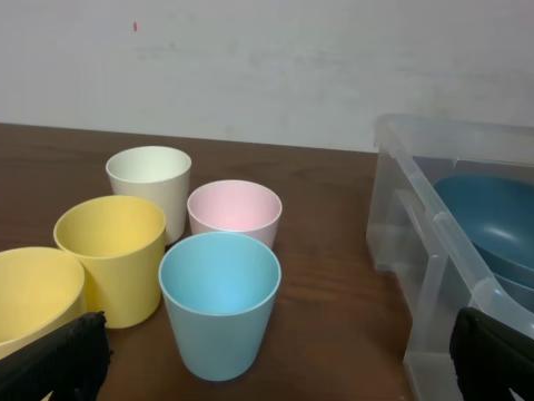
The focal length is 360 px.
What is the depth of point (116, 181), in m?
0.337
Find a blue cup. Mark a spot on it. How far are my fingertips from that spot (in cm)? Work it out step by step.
Where the fingertips would meet: at (269, 329), depth ~ 9.5 cm
Blue cup: at (220, 301), depth ~ 28.9 cm
Forward = object depth - fingertip depth = 28.9 - 9.5 = 19.4 cm
Right of the fingertips ~ -4.1 cm
Down from the fingertips ~ 4.6 cm
Straight-line distance = sqrt(forward**2 + right**2 + down**2) = sqrt(19.4**2 + (-4.1)**2 + 4.6**2) = 20.4 cm
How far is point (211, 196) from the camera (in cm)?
35.5
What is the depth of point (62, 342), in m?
0.077
